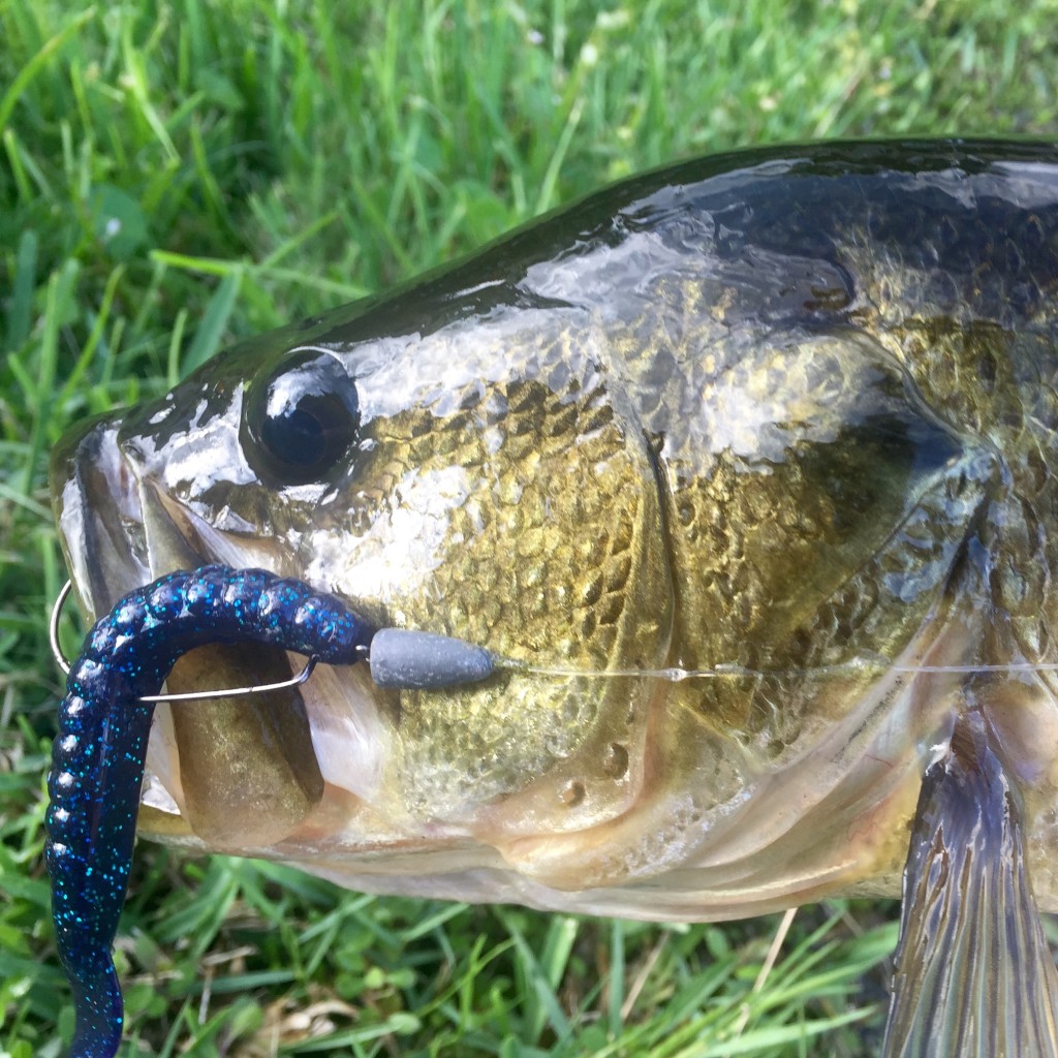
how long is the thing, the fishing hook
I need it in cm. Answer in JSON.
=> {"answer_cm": 4.7}
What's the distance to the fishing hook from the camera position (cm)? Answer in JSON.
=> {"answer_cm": 21.5}
